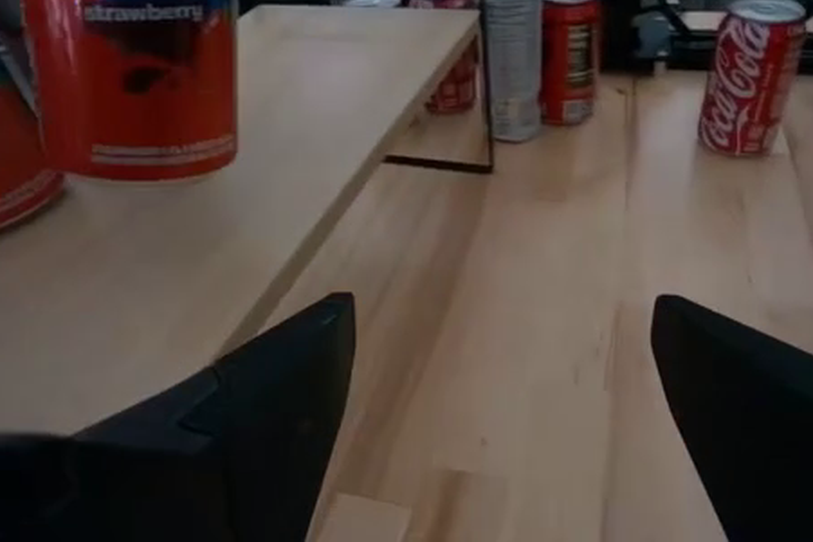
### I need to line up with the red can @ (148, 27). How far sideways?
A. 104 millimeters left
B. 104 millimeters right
A. 104 millimeters left

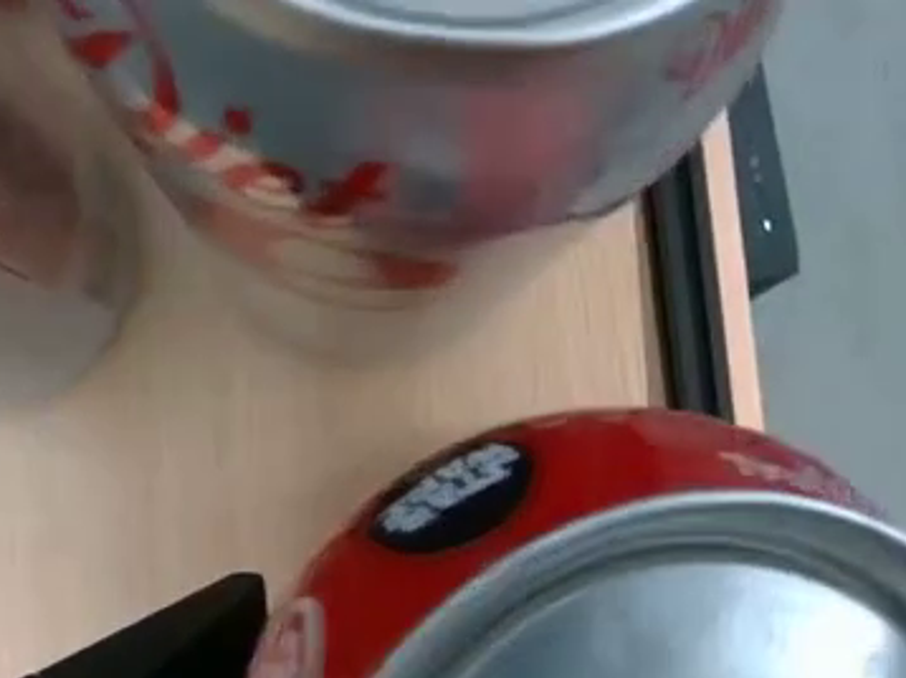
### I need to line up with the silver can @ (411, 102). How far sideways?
15 millimeters left

